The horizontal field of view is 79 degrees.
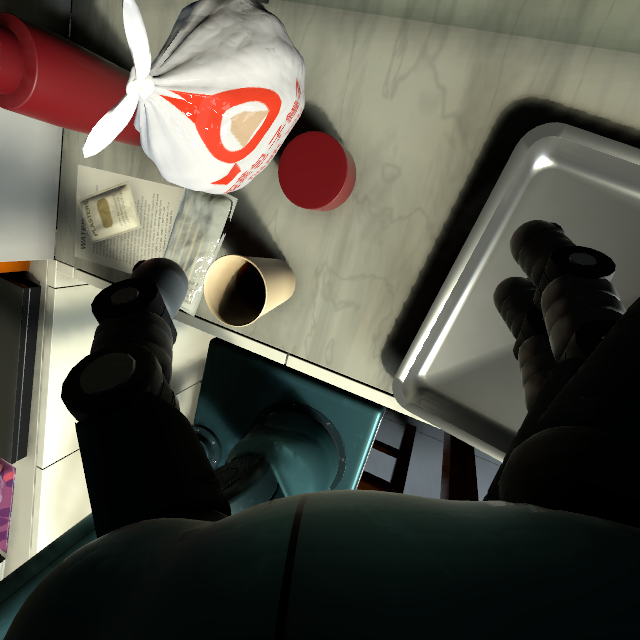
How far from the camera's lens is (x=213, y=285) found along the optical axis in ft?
1.53

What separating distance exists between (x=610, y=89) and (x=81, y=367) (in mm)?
510

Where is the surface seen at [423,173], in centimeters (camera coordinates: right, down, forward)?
(12.1, -17.2, 45.5)

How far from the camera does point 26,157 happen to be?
0.58m

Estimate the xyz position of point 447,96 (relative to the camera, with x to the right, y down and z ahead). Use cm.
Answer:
(14.2, -24.8, 43.1)

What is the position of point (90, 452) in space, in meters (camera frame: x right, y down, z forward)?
(-0.050, 0.029, 0.084)

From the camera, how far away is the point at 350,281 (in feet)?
1.67

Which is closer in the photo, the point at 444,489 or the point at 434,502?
the point at 434,502

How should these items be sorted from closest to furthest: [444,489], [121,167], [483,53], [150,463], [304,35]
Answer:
[150,463]
[483,53]
[304,35]
[121,167]
[444,489]

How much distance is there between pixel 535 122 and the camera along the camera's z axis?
410 millimetres

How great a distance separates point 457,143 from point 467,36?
10.6 cm

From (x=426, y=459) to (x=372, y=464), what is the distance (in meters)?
0.21

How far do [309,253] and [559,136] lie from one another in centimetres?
29.9

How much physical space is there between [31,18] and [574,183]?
717mm

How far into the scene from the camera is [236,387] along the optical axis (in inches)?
26.34

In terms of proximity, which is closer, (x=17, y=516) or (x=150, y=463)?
(x=150, y=463)

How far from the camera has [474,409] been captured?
1.600 ft

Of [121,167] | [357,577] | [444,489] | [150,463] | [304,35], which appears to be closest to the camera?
[357,577]

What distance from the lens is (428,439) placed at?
141.7cm

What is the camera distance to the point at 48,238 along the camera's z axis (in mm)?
650

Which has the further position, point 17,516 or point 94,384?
point 17,516

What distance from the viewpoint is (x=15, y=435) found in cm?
75.6

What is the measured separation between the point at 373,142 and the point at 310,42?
0.14 meters
